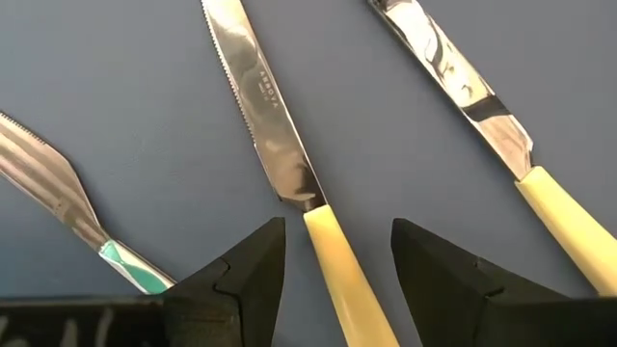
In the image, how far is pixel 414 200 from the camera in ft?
0.369

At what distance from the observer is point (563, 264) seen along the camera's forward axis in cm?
11.2

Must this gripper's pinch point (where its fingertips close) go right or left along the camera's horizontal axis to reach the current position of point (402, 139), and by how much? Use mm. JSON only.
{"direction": "right", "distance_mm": 23}

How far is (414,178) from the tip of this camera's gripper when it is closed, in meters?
0.033

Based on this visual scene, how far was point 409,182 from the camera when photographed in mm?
113

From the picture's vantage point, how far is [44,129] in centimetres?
11.2

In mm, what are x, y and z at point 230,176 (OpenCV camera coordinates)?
(-29, 0, 112)

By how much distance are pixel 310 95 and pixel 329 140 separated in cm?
1.7

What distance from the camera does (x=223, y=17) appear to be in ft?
0.361

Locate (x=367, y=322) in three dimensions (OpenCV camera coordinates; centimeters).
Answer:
(1.7, 4.5, 9.6)

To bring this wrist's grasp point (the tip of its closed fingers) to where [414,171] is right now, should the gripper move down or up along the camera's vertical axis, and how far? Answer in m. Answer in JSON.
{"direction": "up", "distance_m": 0.021}

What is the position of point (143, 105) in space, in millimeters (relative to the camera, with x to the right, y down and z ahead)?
(-61, -26, 112)

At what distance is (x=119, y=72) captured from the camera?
0.367 ft

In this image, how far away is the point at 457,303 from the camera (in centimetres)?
6.7

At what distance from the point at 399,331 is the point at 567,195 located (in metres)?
0.074

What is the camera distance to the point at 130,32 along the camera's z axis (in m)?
0.111

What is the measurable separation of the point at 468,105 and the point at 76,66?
141mm

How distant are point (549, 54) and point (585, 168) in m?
0.043

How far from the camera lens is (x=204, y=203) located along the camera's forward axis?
0.113 metres

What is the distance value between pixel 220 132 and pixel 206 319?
0.079m

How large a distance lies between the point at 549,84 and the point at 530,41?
1.7 cm

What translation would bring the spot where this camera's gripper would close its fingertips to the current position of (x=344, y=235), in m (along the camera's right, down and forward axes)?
(0.002, 0.002, 0.003)
